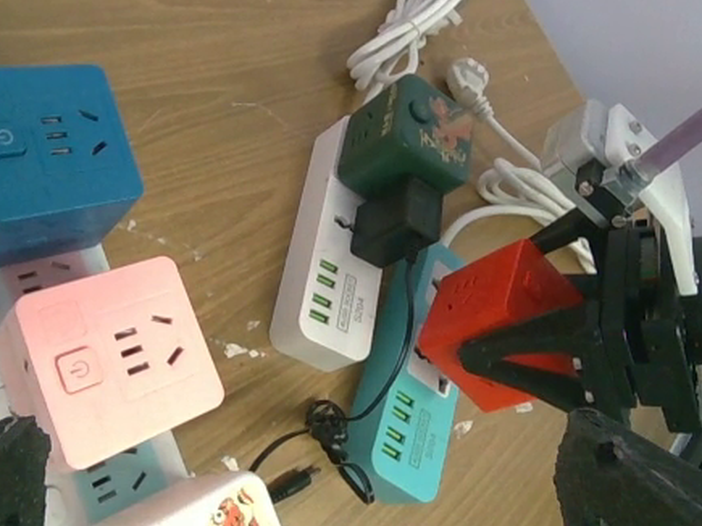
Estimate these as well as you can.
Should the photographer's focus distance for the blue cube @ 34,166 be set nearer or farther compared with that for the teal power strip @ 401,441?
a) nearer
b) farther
a
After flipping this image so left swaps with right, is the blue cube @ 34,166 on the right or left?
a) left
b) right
b
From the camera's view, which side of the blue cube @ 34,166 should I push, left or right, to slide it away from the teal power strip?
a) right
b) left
a
